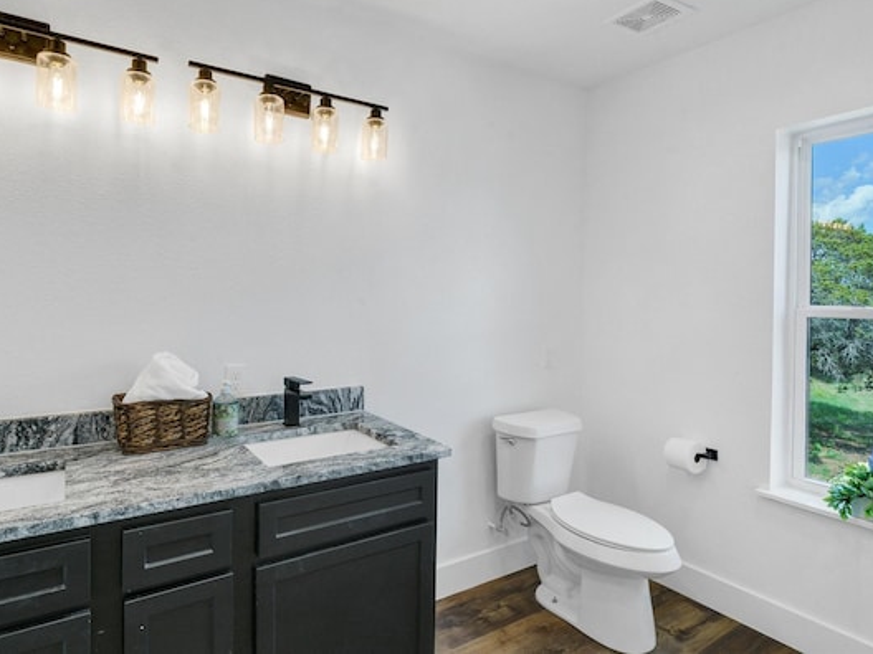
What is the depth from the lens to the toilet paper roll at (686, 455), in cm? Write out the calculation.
Edges: (664, 460), (707, 460)
Real size across the line of sight ≈ 19.7 cm
Size in the image = 707 - 664 = 43 px
Focal length ≈ 520 px
Depth = focal length * real size / size in the image = 520 * 19.7 / 43 = 238.2 cm
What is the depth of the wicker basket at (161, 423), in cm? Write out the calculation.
Edges: (113, 423), (211, 423)
Real size across the line of sight ≈ 31.2 cm
Size in the image = 211 - 113 = 98 px
Depth = focal length * real size / size in the image = 520 * 31.2 / 98 = 165.6 cm
